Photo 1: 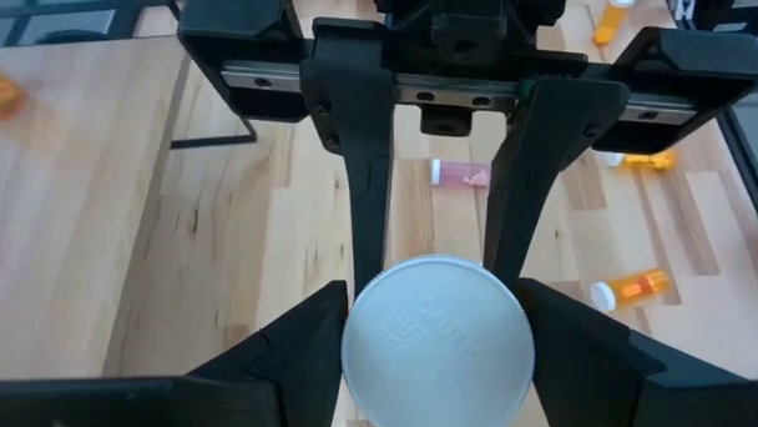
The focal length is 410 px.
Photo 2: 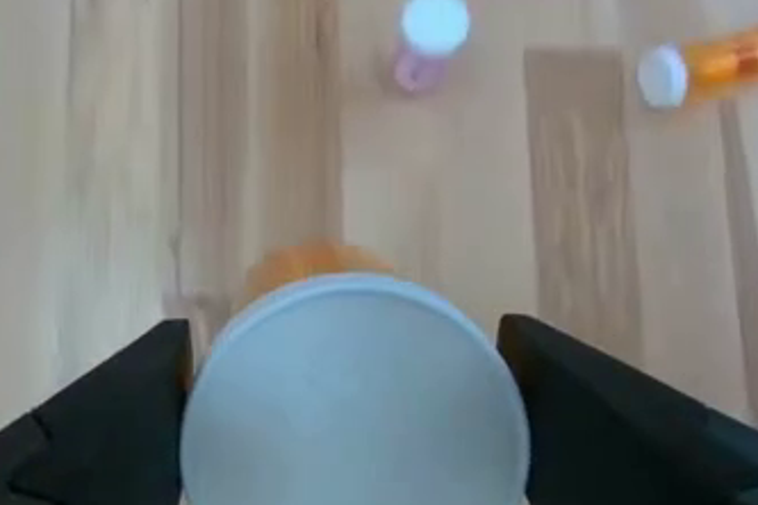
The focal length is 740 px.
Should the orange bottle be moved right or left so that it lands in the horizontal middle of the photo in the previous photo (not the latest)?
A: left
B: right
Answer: B
